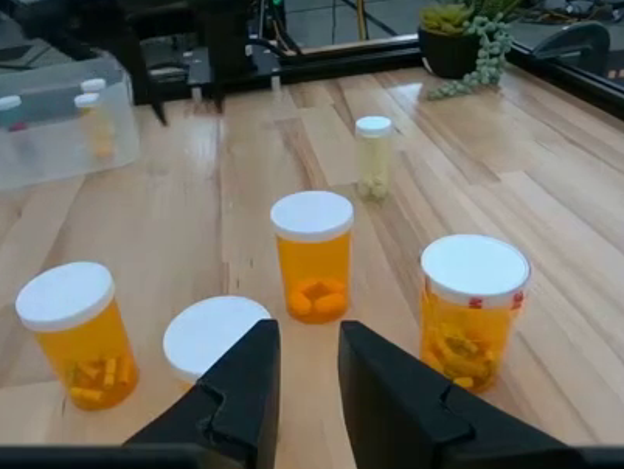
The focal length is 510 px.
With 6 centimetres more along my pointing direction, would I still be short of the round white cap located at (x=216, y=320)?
yep
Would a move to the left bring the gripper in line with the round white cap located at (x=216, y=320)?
yep
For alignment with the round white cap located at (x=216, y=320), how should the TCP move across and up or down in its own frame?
3.0 centimetres to the left; 4.2 centimetres down
